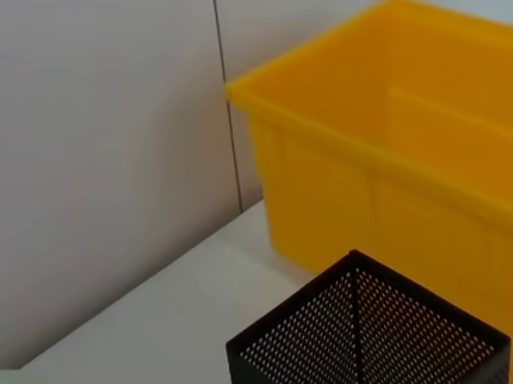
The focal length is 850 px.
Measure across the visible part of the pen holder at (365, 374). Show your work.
Physical size ~ 9.7 cm
Edges: (226, 351), (509, 351)
Size in pixels = 509 - 226 = 283 px
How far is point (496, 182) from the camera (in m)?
0.500
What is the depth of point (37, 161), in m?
0.440
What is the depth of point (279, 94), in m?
0.474
